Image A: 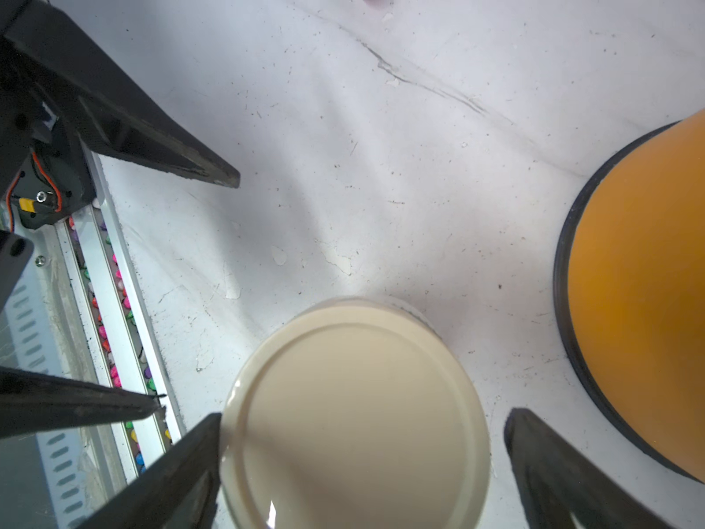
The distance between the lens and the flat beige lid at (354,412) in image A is 8.9 centimetres.
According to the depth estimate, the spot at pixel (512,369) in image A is 21.0 centimetres from the camera.
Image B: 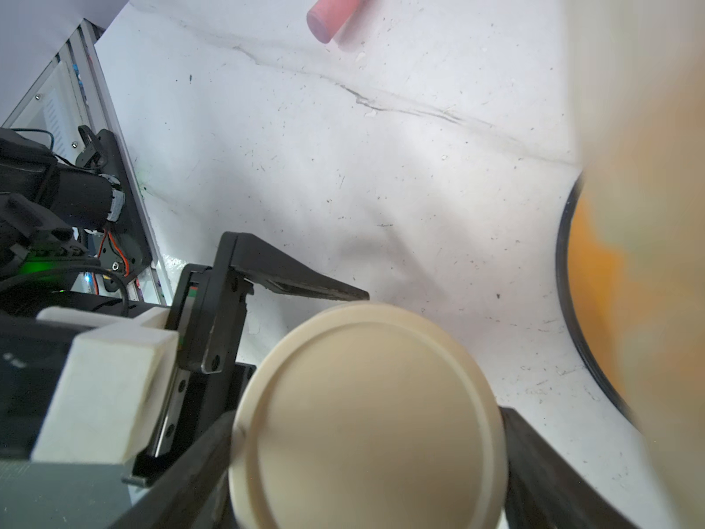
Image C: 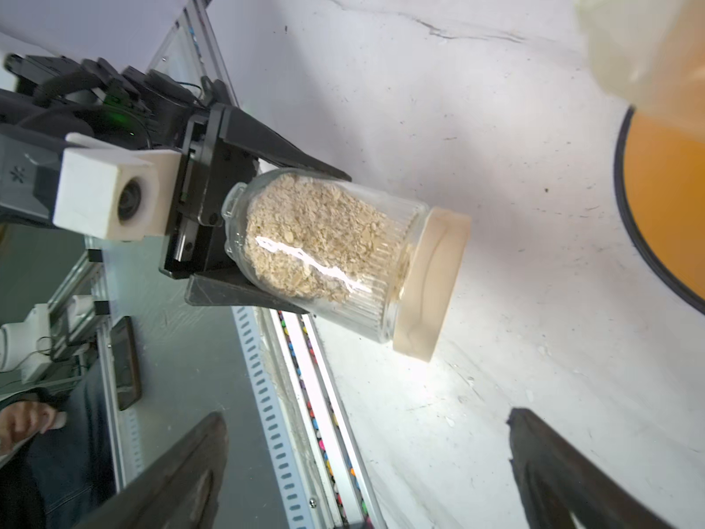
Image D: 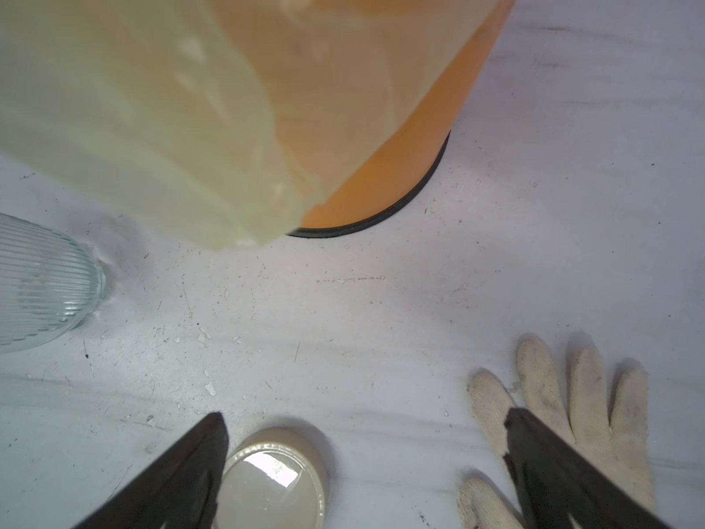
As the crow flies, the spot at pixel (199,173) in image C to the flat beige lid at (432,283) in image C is 15.8 centimetres.
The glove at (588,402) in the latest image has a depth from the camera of 21.5 centimetres.
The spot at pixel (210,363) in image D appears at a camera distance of 23.3 centimetres.
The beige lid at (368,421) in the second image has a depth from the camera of 8.7 centimetres.
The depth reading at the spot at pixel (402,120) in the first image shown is 23.7 centimetres.
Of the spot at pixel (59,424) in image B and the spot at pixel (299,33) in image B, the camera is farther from the spot at pixel (299,33) in image B.
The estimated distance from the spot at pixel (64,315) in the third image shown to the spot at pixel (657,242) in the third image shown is 107.3 centimetres.
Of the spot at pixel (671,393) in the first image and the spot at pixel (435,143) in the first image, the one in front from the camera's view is the spot at pixel (671,393) in the first image.
